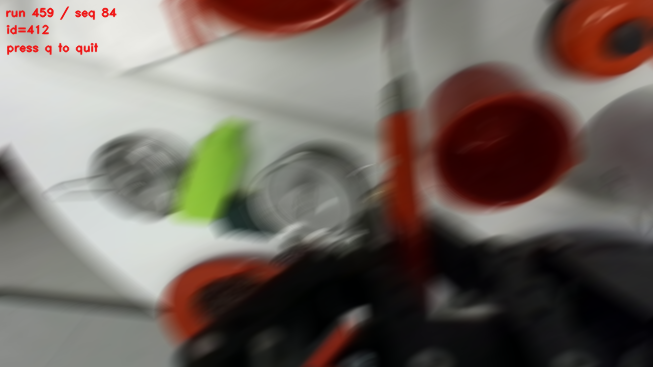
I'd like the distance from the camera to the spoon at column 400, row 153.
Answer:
15.2 cm
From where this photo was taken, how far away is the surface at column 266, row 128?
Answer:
33.3 cm
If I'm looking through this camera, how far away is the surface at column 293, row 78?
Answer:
31.9 cm
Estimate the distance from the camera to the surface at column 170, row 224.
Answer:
44.0 cm
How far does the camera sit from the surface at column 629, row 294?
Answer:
10.4 cm
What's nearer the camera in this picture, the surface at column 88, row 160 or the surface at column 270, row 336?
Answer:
The surface at column 270, row 336
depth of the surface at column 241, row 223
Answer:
40.9 cm
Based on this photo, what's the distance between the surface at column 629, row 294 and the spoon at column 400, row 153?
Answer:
8.4 cm
